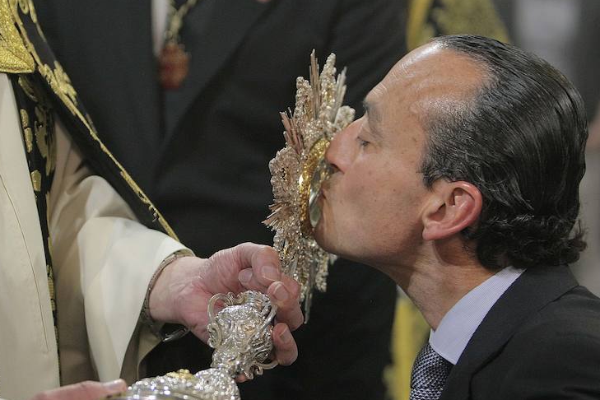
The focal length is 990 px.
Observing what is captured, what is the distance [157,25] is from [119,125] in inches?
13.1

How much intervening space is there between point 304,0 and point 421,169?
33.6 inches

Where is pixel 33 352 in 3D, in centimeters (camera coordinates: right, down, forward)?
(-51, 29, 188)

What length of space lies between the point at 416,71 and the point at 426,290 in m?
0.45

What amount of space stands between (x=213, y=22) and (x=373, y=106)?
2.47 ft

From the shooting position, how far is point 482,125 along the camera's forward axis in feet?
6.27

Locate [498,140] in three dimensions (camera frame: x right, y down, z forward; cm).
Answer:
(38, -11, 191)

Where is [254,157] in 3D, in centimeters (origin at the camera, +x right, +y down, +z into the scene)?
(-12, -11, 263)

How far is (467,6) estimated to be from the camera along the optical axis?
4404 mm

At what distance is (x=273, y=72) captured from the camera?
2615 mm

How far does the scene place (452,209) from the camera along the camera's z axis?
196cm

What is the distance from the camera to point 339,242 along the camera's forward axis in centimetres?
206

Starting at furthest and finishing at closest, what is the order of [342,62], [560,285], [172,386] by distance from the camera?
[342,62] > [560,285] > [172,386]

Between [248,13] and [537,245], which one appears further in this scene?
[248,13]

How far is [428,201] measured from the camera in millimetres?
1979

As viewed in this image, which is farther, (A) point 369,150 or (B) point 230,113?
(B) point 230,113

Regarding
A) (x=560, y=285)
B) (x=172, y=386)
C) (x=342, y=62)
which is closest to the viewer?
(x=172, y=386)

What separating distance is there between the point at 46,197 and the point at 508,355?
0.96 meters

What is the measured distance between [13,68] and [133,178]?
2.35 ft

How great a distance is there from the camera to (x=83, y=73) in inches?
106

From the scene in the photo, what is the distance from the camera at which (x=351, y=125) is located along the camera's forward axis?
2120 millimetres

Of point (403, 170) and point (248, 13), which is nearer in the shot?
point (403, 170)

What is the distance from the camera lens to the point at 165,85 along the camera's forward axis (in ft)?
8.94
